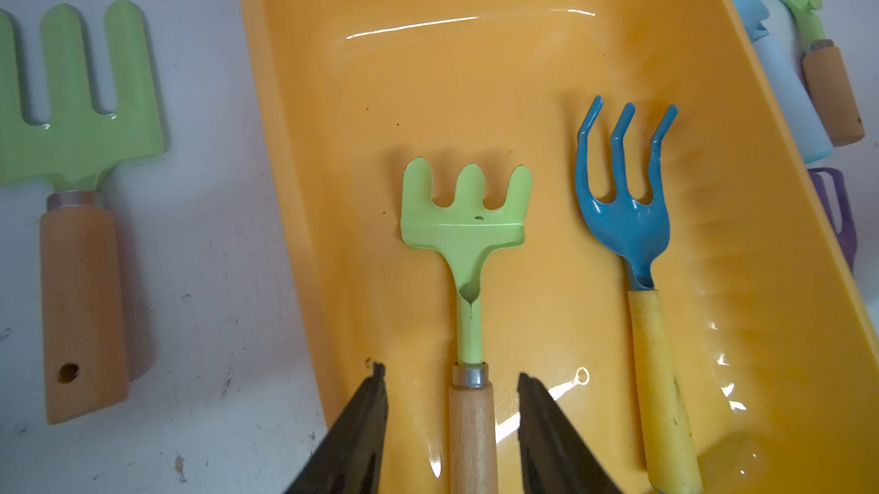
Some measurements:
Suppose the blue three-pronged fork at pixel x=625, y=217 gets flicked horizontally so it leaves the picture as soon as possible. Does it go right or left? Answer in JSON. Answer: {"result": "right"}
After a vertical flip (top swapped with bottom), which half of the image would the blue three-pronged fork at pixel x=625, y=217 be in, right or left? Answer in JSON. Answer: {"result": "right"}
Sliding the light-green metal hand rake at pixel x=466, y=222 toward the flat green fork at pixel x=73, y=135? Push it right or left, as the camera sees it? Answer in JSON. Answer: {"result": "left"}
